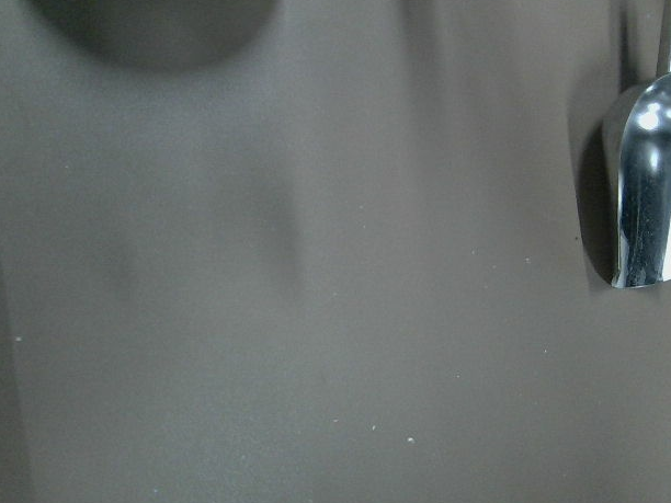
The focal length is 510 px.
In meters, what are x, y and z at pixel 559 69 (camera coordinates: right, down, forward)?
(0.159, -0.129, 0.361)

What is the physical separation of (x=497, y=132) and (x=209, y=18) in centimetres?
19.4

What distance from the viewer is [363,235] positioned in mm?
305

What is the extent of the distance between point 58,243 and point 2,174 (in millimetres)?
41

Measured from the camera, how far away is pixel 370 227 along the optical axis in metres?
0.306

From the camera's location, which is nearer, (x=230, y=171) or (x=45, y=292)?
(x=45, y=292)

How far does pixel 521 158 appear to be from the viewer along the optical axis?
13.62 inches

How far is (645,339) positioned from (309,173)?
11.09 inches

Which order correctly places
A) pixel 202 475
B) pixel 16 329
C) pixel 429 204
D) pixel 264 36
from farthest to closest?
pixel 429 204 → pixel 264 36 → pixel 202 475 → pixel 16 329

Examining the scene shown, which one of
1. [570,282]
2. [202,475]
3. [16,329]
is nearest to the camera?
[16,329]

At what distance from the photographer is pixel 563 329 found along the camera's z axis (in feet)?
1.156

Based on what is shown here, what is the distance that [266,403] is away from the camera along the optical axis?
281 millimetres

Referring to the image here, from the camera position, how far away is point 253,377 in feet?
0.916

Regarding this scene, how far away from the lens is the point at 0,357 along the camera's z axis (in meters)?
0.238

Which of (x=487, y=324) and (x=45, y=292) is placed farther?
(x=487, y=324)

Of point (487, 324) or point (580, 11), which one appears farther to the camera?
point (580, 11)

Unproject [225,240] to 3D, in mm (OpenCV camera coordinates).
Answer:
(-60, -6, 277)

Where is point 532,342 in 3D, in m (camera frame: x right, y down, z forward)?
(0.133, 0.061, 0.343)

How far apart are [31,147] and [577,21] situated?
36.5 cm

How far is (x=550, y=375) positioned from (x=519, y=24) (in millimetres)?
242

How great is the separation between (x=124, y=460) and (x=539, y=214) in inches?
11.64

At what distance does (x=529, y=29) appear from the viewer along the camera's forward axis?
35.3cm

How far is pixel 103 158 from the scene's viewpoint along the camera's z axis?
25.8 cm
